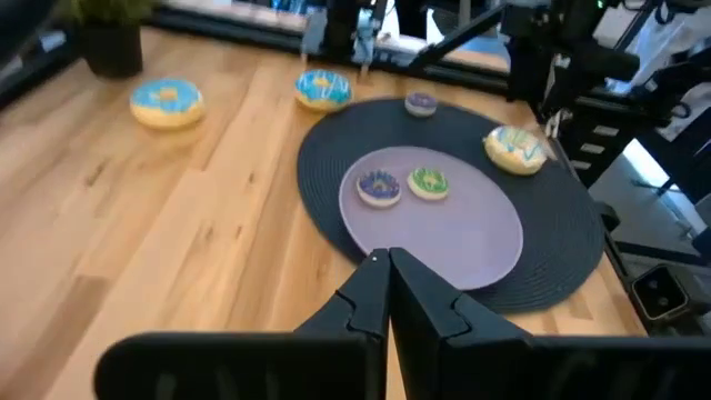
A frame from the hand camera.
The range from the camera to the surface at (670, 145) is 2.346 meters.
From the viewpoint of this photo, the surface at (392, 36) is 0.730 meters away.
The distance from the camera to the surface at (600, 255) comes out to 0.411 meters.
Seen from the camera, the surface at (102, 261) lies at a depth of 0.308 meters.
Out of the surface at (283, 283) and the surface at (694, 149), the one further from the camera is the surface at (694, 149).
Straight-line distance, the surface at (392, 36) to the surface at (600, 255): 0.553 meters.
